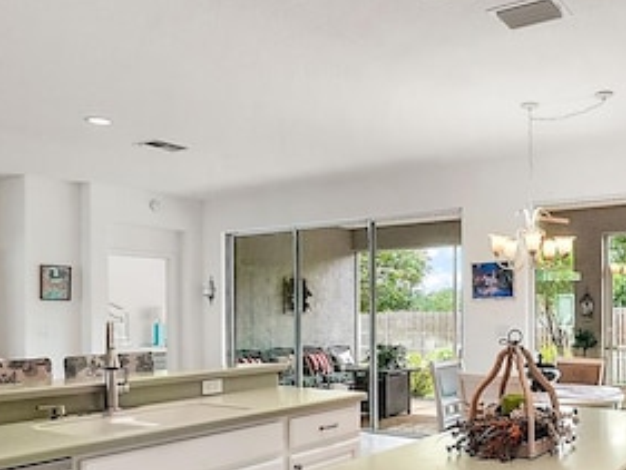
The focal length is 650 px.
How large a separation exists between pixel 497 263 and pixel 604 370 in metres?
1.42

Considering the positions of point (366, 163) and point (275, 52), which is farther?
point (366, 163)

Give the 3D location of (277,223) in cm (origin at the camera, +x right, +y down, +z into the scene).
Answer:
(-36, -11, 823)

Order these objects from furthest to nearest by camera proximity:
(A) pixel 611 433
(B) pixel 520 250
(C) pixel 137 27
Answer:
(B) pixel 520 250, (C) pixel 137 27, (A) pixel 611 433

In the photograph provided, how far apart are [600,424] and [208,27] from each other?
269cm

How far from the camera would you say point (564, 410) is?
82.8 inches

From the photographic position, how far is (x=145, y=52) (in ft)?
13.2

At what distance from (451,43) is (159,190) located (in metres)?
5.63

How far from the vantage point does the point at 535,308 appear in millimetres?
5918

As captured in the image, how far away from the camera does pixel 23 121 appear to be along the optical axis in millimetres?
5620

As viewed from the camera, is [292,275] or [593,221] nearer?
[593,221]

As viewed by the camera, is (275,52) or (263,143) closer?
(275,52)

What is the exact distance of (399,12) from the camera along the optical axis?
3203 mm

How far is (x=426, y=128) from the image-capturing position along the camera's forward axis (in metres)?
5.24

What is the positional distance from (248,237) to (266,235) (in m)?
0.32

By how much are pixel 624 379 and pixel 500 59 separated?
3.50 m

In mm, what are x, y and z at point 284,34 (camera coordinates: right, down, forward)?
(-110, -1018, 3595)

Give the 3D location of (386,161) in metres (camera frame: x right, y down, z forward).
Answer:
(0.76, -0.71, 6.52)

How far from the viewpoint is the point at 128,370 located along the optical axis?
3341mm

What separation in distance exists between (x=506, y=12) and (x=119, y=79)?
2.49 m

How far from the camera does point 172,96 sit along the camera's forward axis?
15.9ft

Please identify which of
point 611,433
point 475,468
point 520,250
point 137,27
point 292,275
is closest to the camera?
point 475,468

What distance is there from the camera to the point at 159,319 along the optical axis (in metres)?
8.75
